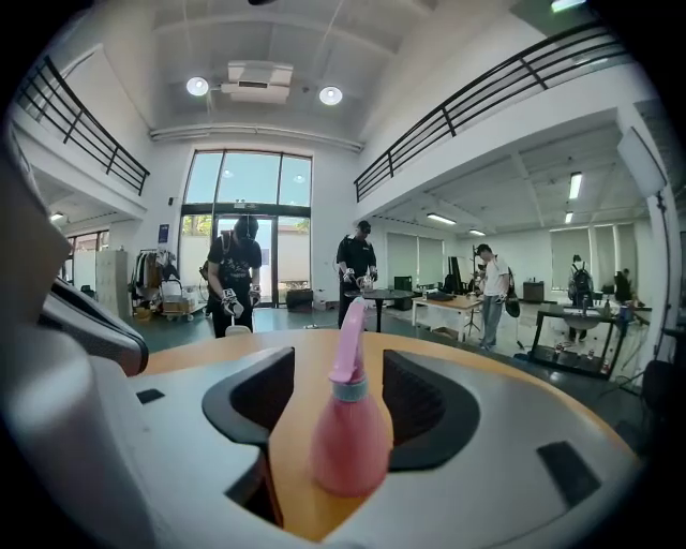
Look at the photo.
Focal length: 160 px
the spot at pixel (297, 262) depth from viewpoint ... 370 cm
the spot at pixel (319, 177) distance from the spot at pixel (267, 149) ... 157 cm
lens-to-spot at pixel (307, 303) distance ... 329 cm
